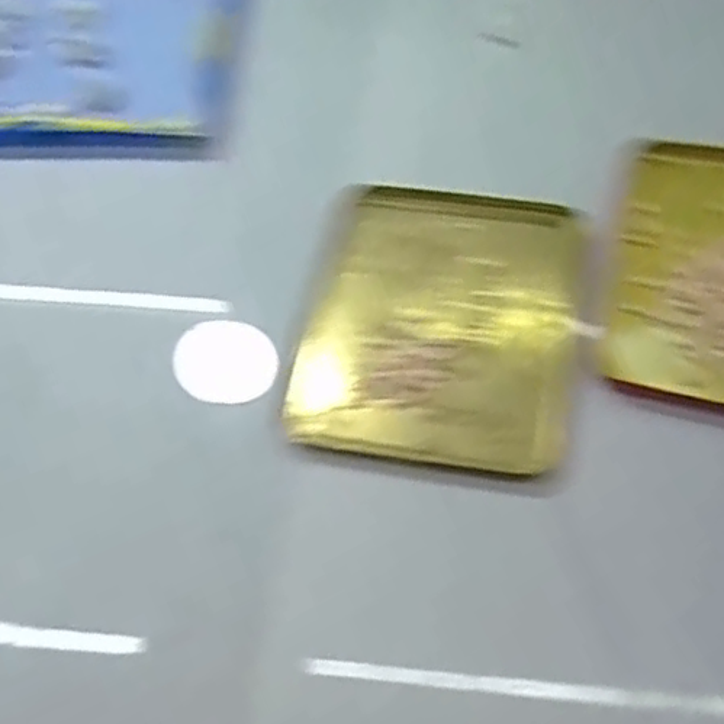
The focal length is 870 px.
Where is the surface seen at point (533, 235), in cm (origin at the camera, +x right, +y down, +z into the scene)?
(13.7, -10.1, 69.6)

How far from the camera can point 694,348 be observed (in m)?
0.622

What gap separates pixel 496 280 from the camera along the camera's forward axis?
68.9 centimetres

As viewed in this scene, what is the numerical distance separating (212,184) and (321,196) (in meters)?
0.099

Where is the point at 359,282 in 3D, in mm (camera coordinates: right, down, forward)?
(-2, -63, 692)

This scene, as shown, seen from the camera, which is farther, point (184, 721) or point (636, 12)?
point (636, 12)

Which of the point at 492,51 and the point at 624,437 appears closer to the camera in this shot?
the point at 624,437

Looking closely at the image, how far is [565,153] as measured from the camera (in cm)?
80.9

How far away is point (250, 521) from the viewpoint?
606 millimetres

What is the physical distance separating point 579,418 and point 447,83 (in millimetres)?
350

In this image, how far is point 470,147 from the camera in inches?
31.50

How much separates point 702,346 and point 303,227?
373 mm

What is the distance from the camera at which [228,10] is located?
832 mm

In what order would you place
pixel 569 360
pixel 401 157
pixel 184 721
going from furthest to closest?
pixel 401 157 > pixel 569 360 > pixel 184 721

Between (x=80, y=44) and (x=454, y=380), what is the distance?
49.1 cm

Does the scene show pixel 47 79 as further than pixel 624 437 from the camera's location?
Yes

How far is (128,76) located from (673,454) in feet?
1.911

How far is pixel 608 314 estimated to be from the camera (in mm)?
655

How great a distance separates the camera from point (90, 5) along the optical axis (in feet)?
2.820

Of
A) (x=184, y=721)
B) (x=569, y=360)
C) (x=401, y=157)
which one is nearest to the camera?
(x=184, y=721)

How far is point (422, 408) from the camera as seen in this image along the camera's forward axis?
63.4cm

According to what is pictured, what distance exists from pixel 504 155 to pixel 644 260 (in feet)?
0.628

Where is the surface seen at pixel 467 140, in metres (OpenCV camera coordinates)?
(0.097, -0.202, 0.800)
